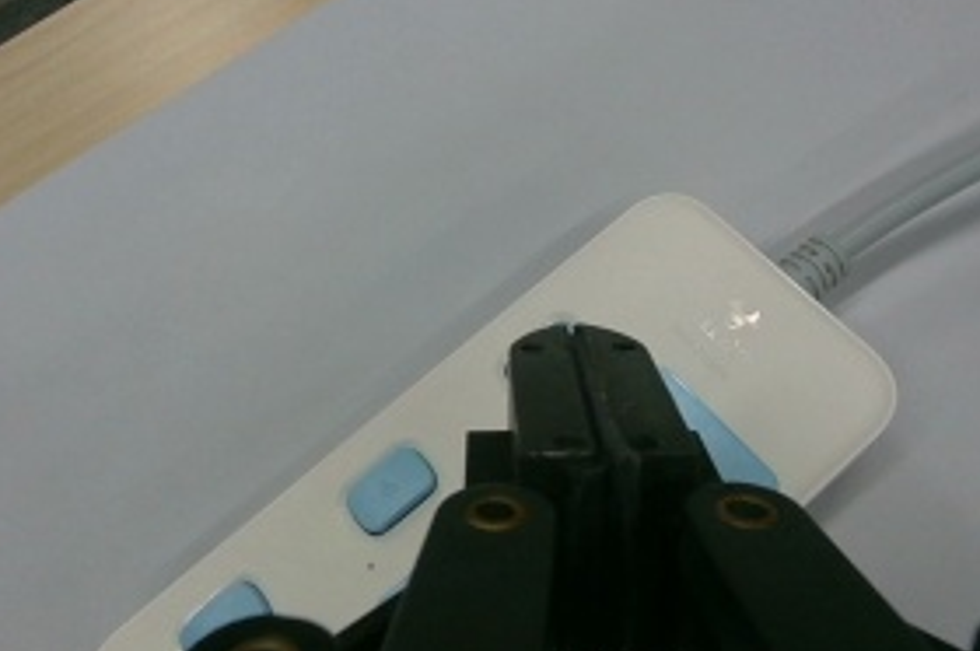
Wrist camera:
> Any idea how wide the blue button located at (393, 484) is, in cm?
1.2cm
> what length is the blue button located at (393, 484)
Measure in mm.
18mm
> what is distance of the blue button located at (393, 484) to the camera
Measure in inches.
6.1in
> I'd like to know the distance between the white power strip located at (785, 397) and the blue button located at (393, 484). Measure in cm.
8.2cm
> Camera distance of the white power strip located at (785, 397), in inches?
6.0in
